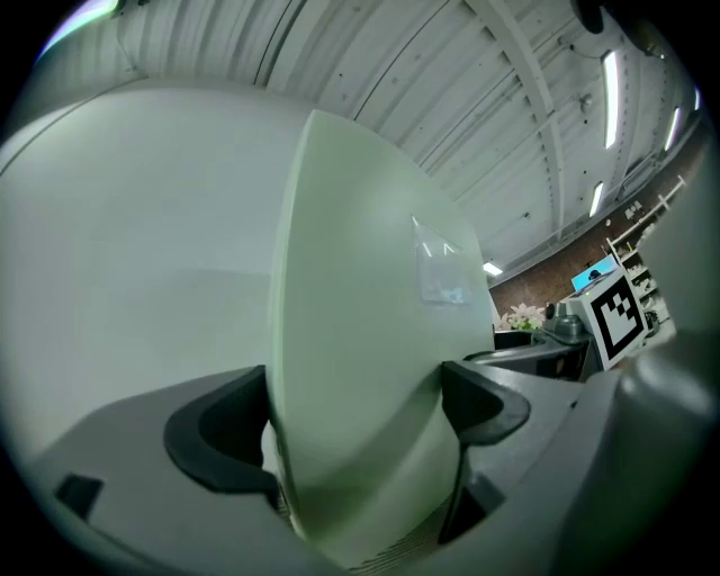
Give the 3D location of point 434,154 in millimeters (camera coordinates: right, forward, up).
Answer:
(691, 1272, 1218)

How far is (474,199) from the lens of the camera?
1.838m

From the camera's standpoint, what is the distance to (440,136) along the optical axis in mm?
1108

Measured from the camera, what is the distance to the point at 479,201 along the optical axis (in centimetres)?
187.4

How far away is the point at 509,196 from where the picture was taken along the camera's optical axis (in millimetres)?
1773

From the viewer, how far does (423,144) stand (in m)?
1.181

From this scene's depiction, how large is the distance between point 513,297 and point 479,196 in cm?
416.1

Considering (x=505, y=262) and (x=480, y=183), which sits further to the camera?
(x=505, y=262)

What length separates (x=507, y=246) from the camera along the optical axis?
3.092 meters

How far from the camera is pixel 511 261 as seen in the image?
389.3 cm

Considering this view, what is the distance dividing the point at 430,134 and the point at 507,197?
1.665 meters

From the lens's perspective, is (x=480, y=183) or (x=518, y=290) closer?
(x=480, y=183)

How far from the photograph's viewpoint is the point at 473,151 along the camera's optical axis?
1.229 m

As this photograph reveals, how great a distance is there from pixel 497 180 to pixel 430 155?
107.7 centimetres

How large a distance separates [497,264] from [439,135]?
4.340m

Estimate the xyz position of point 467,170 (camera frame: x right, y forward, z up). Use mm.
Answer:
(1149, 1438, 1238)
